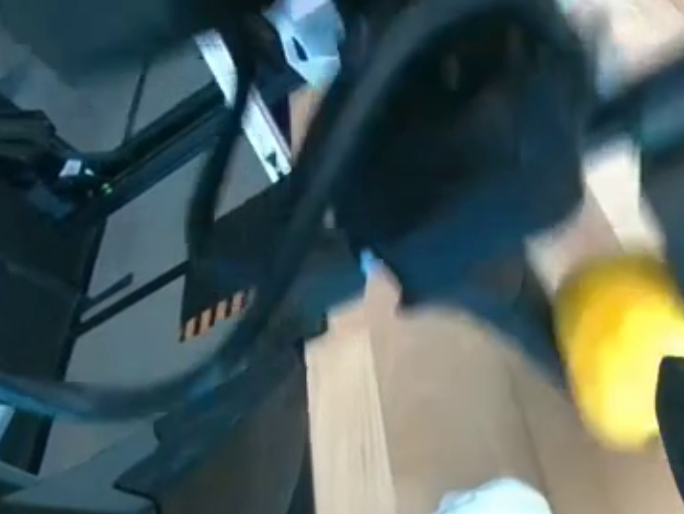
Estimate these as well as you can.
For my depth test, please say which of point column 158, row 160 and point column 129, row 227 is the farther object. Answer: point column 129, row 227
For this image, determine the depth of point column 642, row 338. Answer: 0.177 m
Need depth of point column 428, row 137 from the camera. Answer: 0.122 m
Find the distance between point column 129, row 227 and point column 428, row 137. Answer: 2.904 m
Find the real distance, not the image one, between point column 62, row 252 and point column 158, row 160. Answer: 2.351 m
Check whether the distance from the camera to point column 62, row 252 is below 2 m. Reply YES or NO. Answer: NO
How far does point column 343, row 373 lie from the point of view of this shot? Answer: 0.341 m
